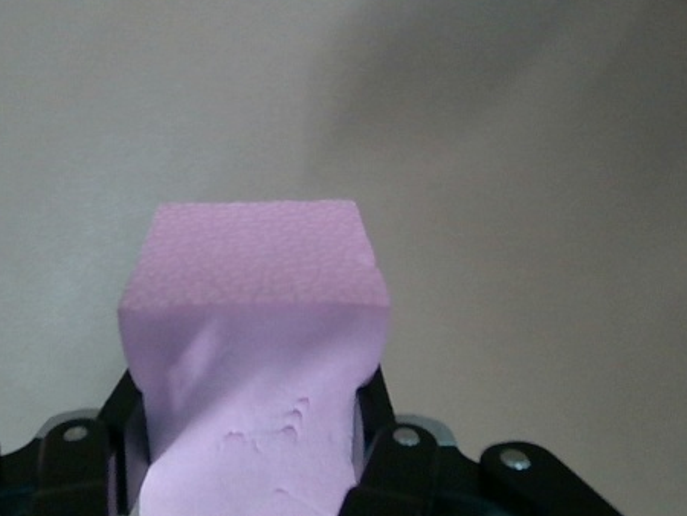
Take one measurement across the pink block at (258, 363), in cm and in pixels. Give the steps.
Real span ≈ 5.7 cm
Edge pixels: (130, 367), (379, 360)
Span in the image = √((379 - 130)² + (367 - 360)²) = 249 px
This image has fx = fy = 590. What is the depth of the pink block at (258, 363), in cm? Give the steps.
Distance from the camera = focal length · real span / span in the image = 590 · 5.7 / 249 = 13.5 cm
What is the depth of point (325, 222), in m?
0.162
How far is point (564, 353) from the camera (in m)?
0.347
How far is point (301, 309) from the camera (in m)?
0.131
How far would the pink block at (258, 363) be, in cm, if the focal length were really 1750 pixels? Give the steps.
Distance from the camera = focal length · real span / span in the image = 1750 · 5.7 / 249 = 40.1 cm
